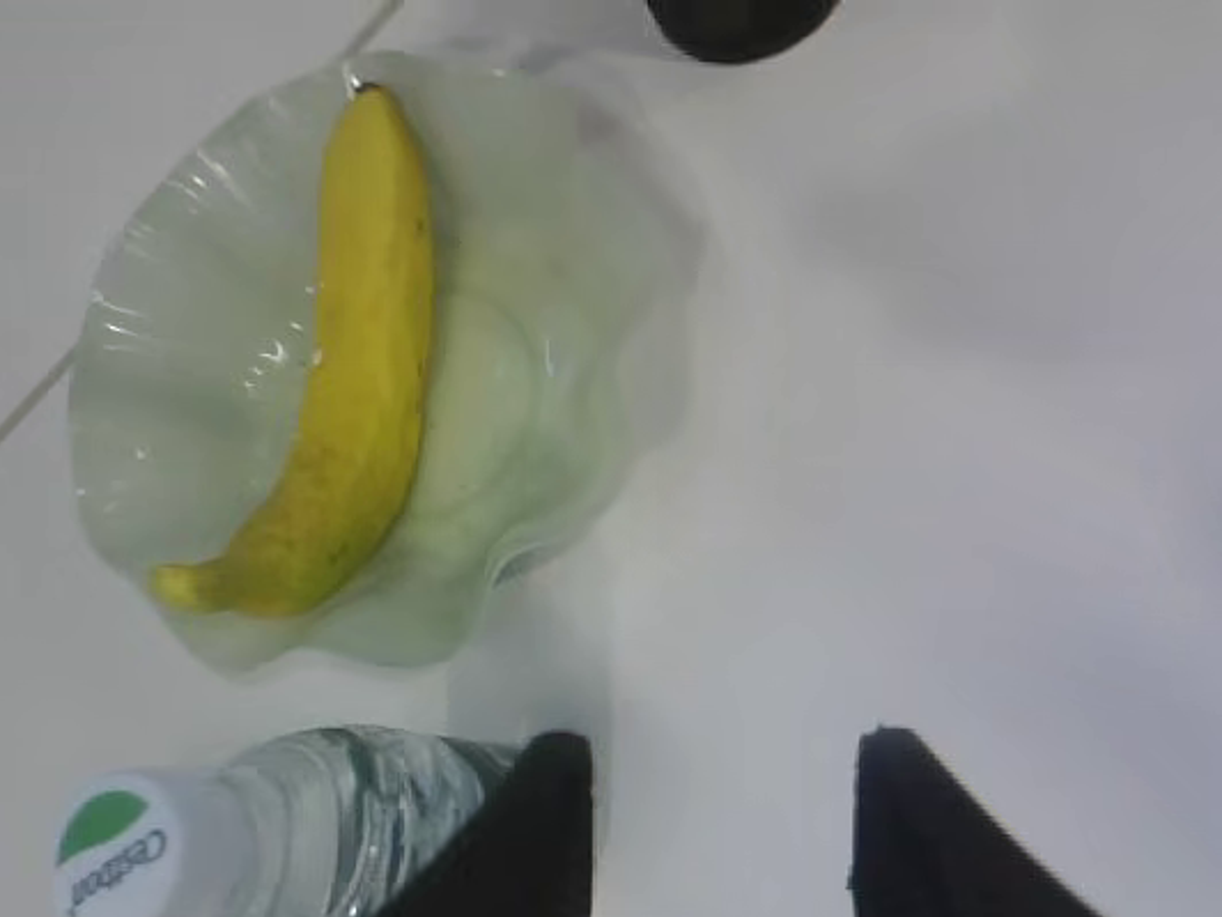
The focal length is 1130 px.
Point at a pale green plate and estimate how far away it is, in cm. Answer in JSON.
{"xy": [557, 258], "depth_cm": 40.7}
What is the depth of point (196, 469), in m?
0.41
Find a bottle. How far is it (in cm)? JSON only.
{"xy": [263, 856], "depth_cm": 22.6}
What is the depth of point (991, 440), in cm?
35.8
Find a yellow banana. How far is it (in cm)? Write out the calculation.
Location: (338, 495)
Edges: (248, 613), (426, 176)
Size in the image = sqrt((426 - 248)^2 + (613 - 176)^2) = 472 px
Actual size: about 16.5 cm
Depth = focal length * actual size / size in the image = 1130 * 16.5 / 472 = 39.5 cm
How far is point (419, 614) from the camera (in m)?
0.38
